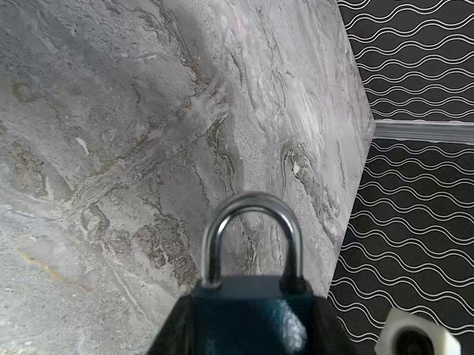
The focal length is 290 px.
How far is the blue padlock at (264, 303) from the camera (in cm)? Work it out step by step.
True size ≈ 3.4 cm
Opposite edges: (192, 303), (313, 303)
Size in pixels = 313 - 192 = 121 px
Depth = focal length * true size / size in pixels = 290 * 3.4 / 121 = 8.1 cm
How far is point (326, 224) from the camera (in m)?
0.590
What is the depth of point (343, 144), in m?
0.629
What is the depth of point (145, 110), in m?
0.264
